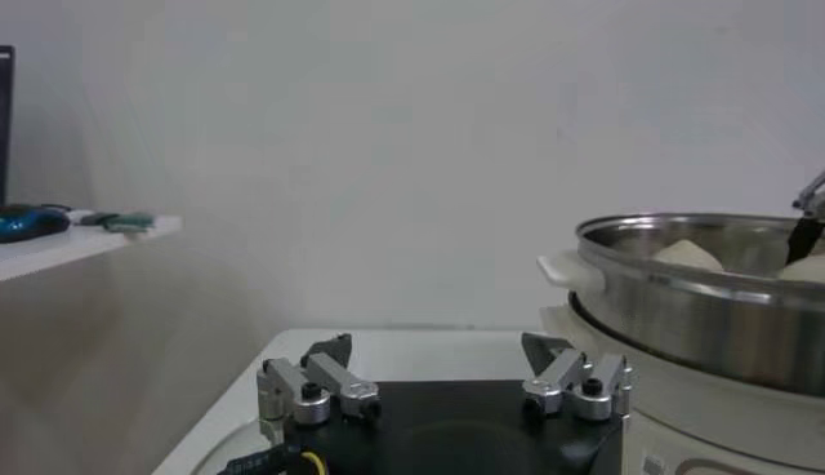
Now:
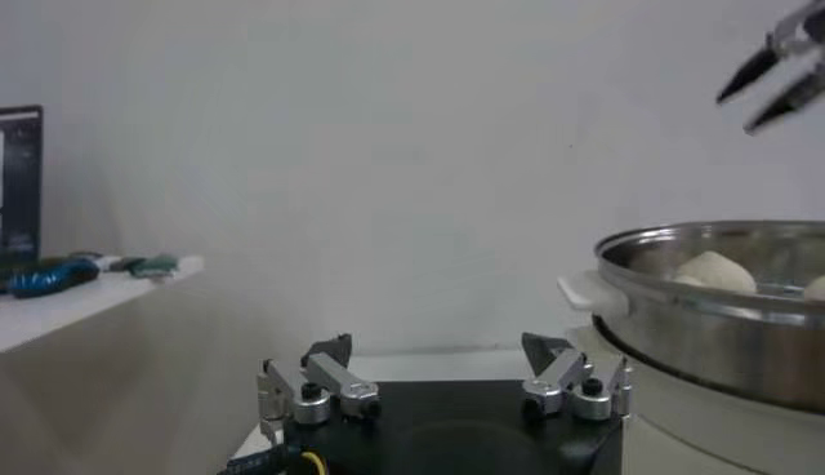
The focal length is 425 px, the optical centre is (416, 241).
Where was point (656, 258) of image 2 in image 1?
[634, 245]
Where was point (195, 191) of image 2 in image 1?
[175, 150]
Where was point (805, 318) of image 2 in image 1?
[770, 297]
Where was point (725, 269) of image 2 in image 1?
[698, 257]
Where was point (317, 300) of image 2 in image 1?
[296, 269]
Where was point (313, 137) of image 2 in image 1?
[302, 103]
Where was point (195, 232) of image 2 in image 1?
[173, 193]
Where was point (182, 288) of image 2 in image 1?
[157, 246]
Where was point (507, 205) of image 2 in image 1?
[492, 187]
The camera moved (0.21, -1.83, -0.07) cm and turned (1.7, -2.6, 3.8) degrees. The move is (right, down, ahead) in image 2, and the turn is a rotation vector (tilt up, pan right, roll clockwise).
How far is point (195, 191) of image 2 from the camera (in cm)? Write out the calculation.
Match in image 1: (175, 150)
Lens distortion: small
Without the rotation = (175, 150) rotated by (-1.7, 2.6, -3.8) degrees = (196, 180)
Disparity in y = 180 - 191 = -11 px
Pixels from centre = 180 - 241 = -61 px
Depth = (focal length * move down - pixels from centre * move ahead) / disparity = (425 * (-1.83) - (-61) * (-0.07)) / (-11) = (-777.75 - 4.27) / (-11) = -782.02 / (-11) = 71.1 cm
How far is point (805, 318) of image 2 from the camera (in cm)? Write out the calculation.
Match in image 1: (770, 297)
Lens distortion: small
Without the rotation = (770, 297) rotated by (-1.7, 2.6, -3.8) degrees = (809, 287)
Disparity in y = 287 - 318 = -31 px
Pixels from centre = 287 - 241 = 46 px
Depth = (focal length * move down - pixels from centre * move ahead) / disparity = (425 * (-1.83) - 46 * (-0.07)) / (-31) = (-777.75 - (-3.22)) / (-31) = -774.53 / (-31) = 25.0 cm
